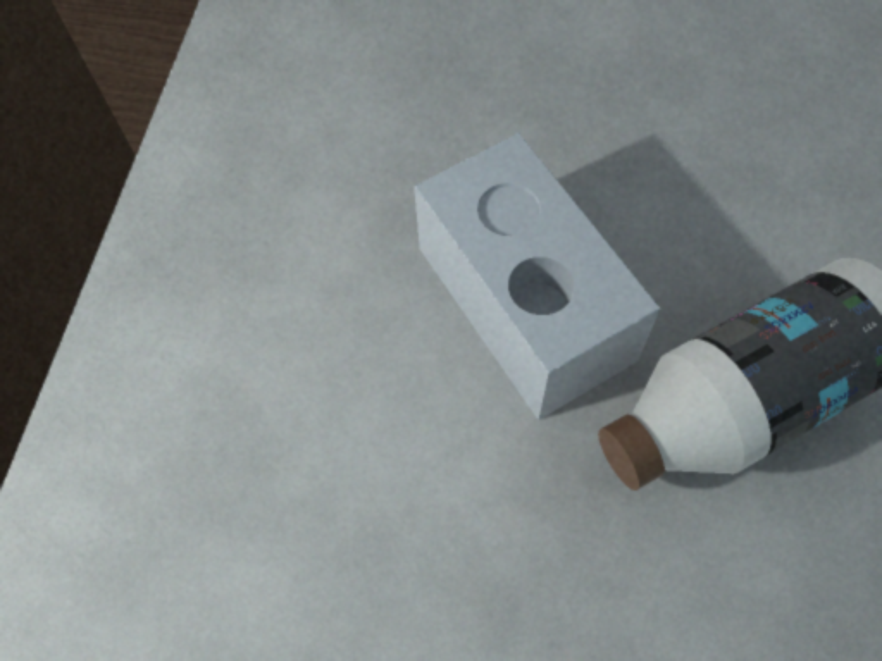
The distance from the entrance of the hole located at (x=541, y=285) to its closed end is 24 millimeters.
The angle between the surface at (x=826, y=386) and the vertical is 46 deg.
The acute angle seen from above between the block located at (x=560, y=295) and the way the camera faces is 28 deg.
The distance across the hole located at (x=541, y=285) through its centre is 29 millimeters.
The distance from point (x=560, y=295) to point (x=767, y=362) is 96 millimeters.
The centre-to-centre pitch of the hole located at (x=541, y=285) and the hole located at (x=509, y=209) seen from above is 42 millimeters.
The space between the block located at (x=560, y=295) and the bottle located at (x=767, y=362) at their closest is 12 millimeters.
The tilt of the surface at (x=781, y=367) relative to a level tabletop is 11 deg.
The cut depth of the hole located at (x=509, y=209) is 3 millimeters.
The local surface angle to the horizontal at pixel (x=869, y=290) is 9 deg.
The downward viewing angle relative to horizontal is 64 deg.
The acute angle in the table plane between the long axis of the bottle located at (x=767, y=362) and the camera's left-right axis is 29 deg.
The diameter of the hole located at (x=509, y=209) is 29 millimeters.
